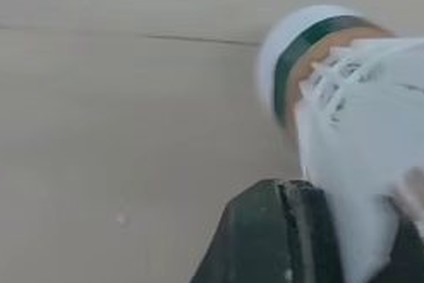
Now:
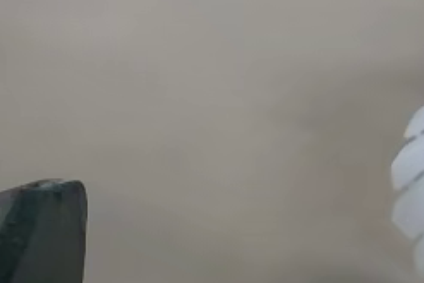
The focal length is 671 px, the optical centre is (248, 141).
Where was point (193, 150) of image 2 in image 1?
out of view
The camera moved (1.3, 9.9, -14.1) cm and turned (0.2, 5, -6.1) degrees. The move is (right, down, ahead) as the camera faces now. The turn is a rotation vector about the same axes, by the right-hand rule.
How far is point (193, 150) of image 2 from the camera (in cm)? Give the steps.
In image 1: out of view, so can't triangulate
Estimated depth ≈ 15.9 cm
